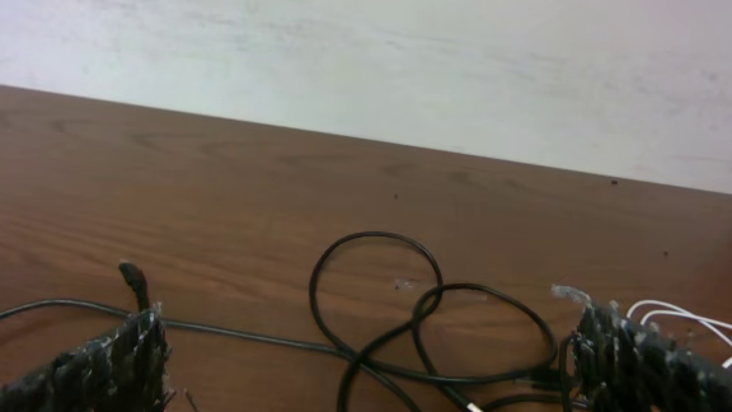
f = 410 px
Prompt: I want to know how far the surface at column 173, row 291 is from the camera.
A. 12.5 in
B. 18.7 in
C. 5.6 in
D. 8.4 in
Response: A. 12.5 in

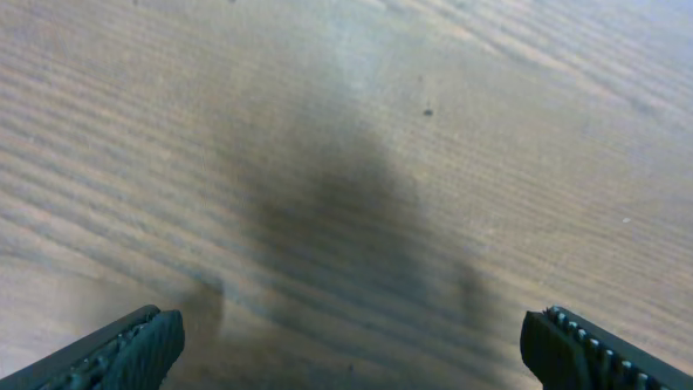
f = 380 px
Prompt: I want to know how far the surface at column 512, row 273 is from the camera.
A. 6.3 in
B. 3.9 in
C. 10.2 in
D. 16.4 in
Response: A. 6.3 in

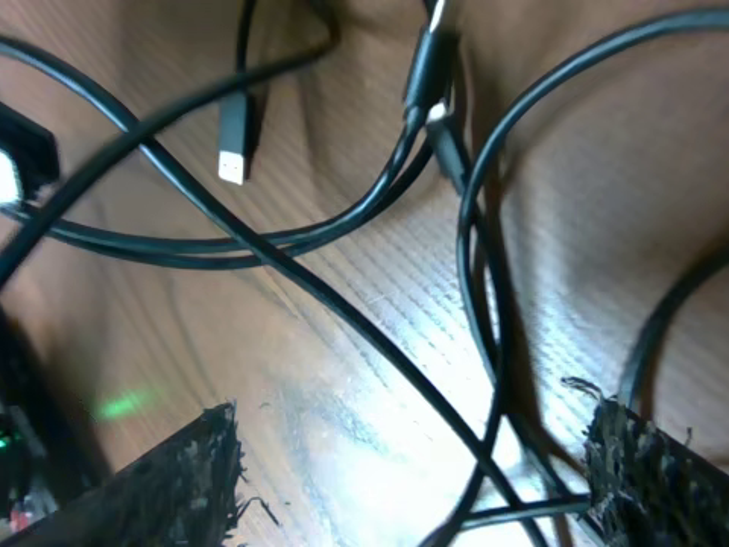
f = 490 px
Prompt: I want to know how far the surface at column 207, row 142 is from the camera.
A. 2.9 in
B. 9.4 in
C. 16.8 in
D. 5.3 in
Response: B. 9.4 in

